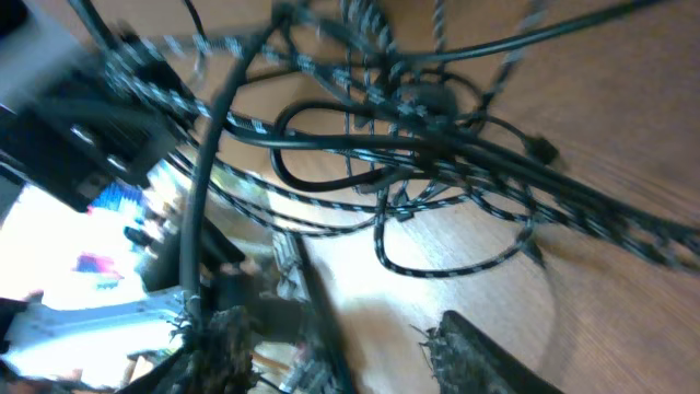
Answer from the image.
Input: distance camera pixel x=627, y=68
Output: 0.266m.
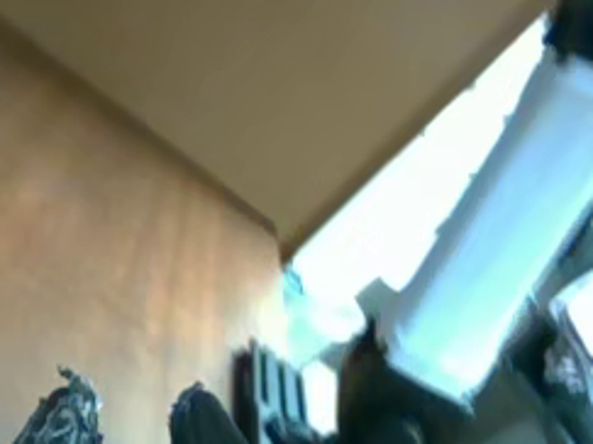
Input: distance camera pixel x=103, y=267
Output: 0.655m.
